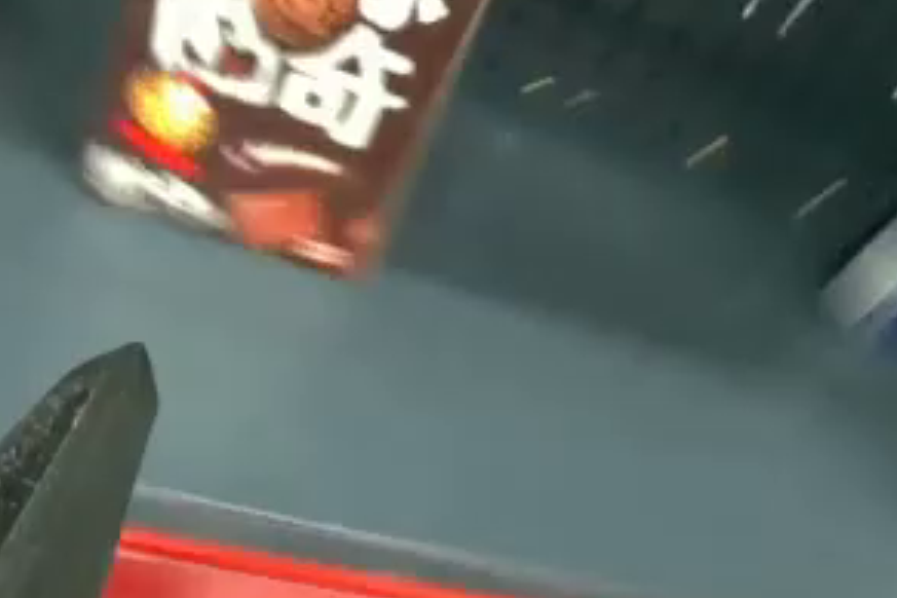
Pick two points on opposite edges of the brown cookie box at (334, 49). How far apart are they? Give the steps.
Physical size ≈ 8.5 cm
Opposite edges: (127, 2), (452, 76)
Size in the image = √((452 − 127)² + (76 − 2)²) = 333 px
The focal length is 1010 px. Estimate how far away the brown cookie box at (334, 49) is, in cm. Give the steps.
Depth = focal length × physical size / size in the image = 1010 × 8.5 / 333 = 25.8 cm
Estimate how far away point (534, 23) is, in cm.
45.4
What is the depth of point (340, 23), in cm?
26.1
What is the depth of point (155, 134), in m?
0.280
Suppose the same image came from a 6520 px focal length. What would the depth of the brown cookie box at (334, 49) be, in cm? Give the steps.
Depth = focal length × physical size / size in the image = 6520 × 8.5 / 333 = 166.4 cm
